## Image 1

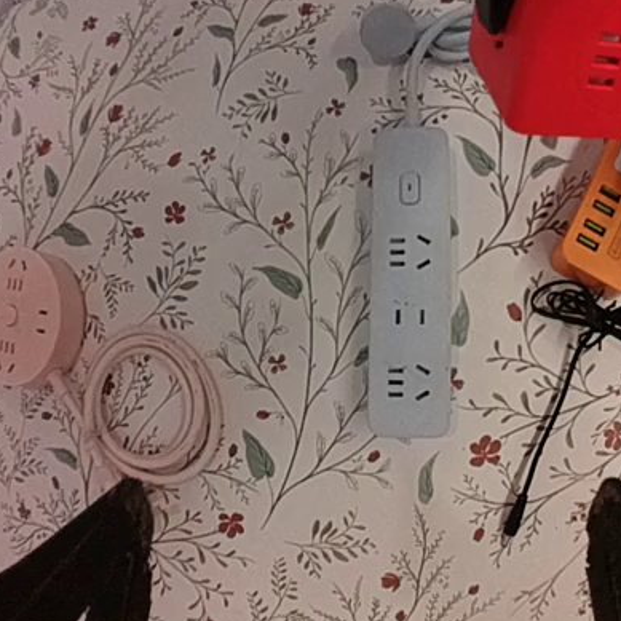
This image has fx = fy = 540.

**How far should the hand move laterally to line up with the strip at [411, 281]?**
2.1 cm right.

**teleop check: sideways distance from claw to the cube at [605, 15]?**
5.8 cm right.

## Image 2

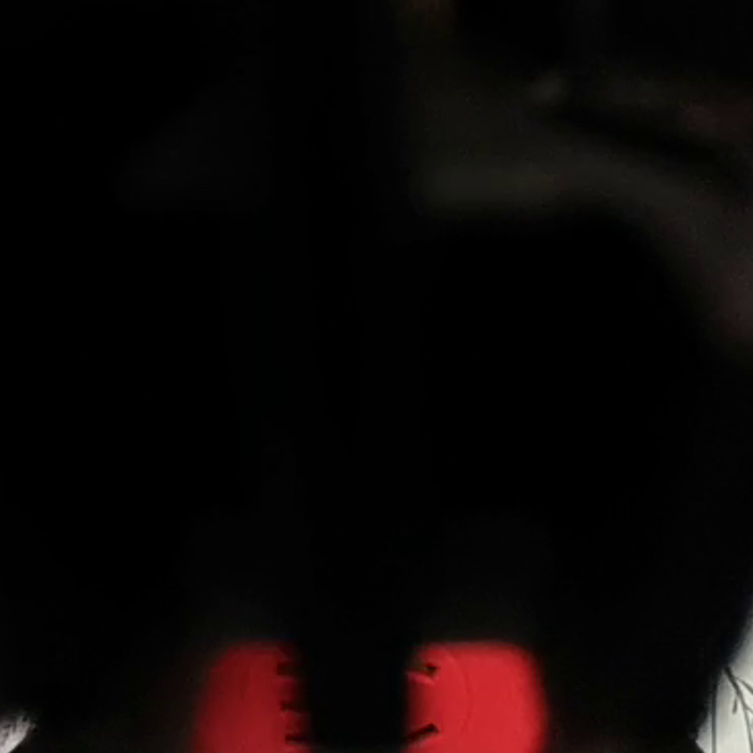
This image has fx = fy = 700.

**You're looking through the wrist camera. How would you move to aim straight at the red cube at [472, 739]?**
1.6 cm right; 0.2 cm down.

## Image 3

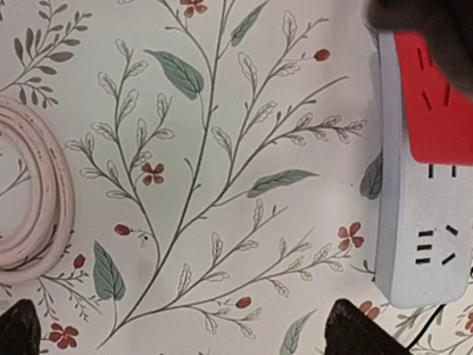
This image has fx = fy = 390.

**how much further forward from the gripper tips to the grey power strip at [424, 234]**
4.9 cm.

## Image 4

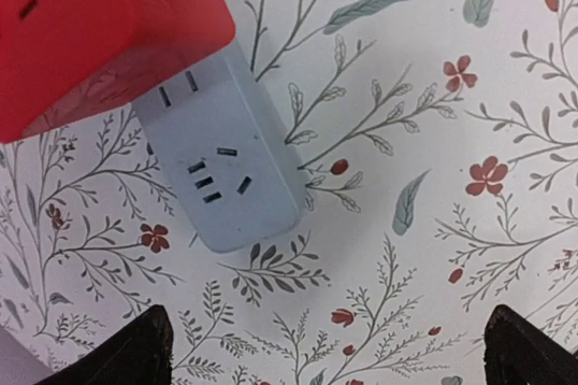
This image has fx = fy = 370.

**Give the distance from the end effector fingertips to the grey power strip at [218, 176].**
6.8 cm.

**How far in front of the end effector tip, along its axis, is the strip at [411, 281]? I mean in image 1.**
19.2 cm.

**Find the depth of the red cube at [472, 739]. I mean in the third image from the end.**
8.6 cm.

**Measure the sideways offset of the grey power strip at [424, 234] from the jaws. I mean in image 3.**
10.6 cm right.

